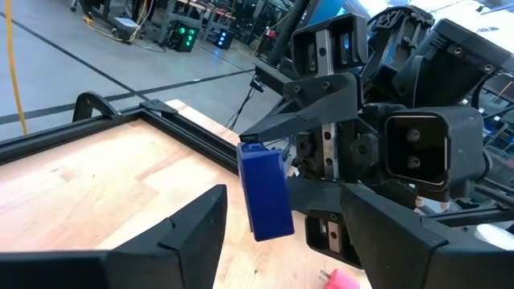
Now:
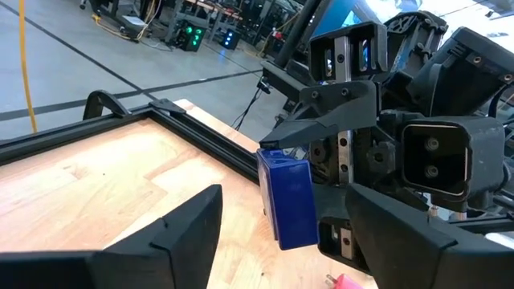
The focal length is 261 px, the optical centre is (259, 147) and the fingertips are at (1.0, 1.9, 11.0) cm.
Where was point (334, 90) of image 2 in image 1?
[316, 83]
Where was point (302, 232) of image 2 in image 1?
[276, 222]
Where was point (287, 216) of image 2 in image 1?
[261, 206]
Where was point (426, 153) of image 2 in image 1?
[408, 144]
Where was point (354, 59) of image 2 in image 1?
[336, 52]
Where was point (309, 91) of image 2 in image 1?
[292, 85]
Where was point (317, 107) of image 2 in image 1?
[300, 102]
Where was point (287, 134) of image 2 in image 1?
[267, 127]
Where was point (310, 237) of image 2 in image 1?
[284, 227]
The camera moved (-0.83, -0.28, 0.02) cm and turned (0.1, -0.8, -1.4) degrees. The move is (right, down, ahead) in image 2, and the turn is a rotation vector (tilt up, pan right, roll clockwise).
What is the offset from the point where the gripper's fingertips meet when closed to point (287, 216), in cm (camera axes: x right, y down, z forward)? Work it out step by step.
In image 1: (261, 206)
Lens distortion: small
Without the rotation = (261, 206) rotated by (-0.1, 0.8, 1.4) degrees = (263, 207)
Shift in x = 263 − 287 = -24 px
Pixels from centre = 263 − 259 = 4 px
Depth = (focal length × move right − pixels from centre × move ahead) ÷ shift = (261 × (-0.83) − 4 × 0.02) ÷ (-24) = (-216.63 − 0.08) ÷ (-24) = -216.71 ÷ (-24) = 9.0 cm
Right of the camera = (x − centre x) × depth ÷ focal length = (287 − 259) × 9.0 ÷ 261 = 1.0 cm
Down from the camera = (y − centre y) × depth ÷ focal length = (216 − 147) × 9.0 ÷ 261 = 2.4 cm
Offset = (right, down, depth) − fingertips = (1.0, 2.4, 9.0) − (1.0, 1.9, 11.0) = (0.0, 0.5, -2.0) cm
Would closing now pinch that exact spot? yes
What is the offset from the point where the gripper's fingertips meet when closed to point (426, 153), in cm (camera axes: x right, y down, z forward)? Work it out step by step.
In image 1: (408, 144)
Lens distortion: small
Without the rotation = (408, 144) rotated by (-0.1, 0.8, 1.4) degrees = (413, 148)
Shift in x = 413 − 426 = -13 px
Pixels from centre = 413 − 259 = 154 px
Depth = (focal length × move right − pixels from centre × move ahead) ÷ shift = (261 × (-0.83) − 154 × 0.02) ÷ (-13) = (-216.63 − 3.08) ÷ (-13) = -219.71 ÷ (-13) = 16.9 cm
Right of the camera = (x − centre x) × depth ÷ focal length = (426 − 259) × 16.9 ÷ 261 = 10.8 cm
Down from the camera = (y − centre y) × depth ÷ focal length = (153 − 147) × 16.9 ÷ 261 = 0.4 cm
Offset = (right, down, depth) − fingertips = (10.8, 0.4, 16.9) − (1.0, 1.9, 11.0) = (9.8, -1.5, 5.9) cm
Would closing now pinch that exact spot? no
